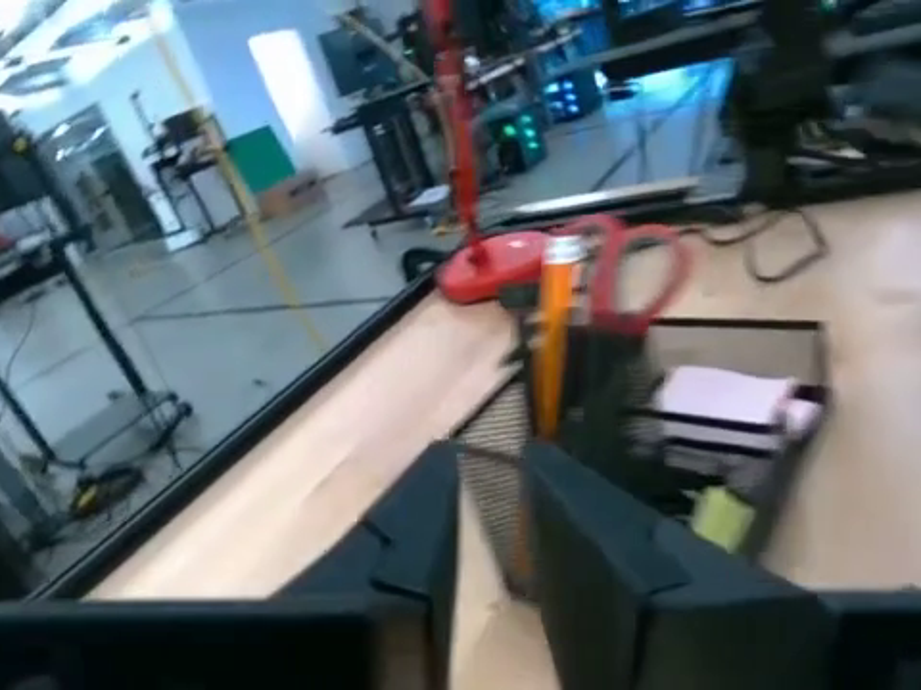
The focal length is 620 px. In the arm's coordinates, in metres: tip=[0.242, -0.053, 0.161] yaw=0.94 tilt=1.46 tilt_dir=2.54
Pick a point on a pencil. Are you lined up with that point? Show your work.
Pencil: pixel (555, 345)
Going straight down, the gripper lands: below the picture
Gap right in the picture: about 0.031 m
Gap up in the picture: about 0.188 m
Picture right, in the arm's axes = (cos(yaw), sin(yaw)) = (cos(0.94), sin(0.94)) = (0.590, 0.808)
Picture up, in the arm's axes = (-sin(yaw), cos(yaw)) = (-0.808, 0.590)
Move = gap right * picture right + gap up * picture up = 0.031 * (0.590, 0.808) + 0.188 * (-0.808, 0.590) = (-0.134, 0.136) m
New position = tip + move = (0.242, -0.053) + (-0.134, 0.136) = (0.108, 0.083) m
Length of the move = sqrt((-0.134)^2 + 0.136^2) = 0.191 m
Lined up (within 0.02 m)? 0.191 >= 0.02, so no
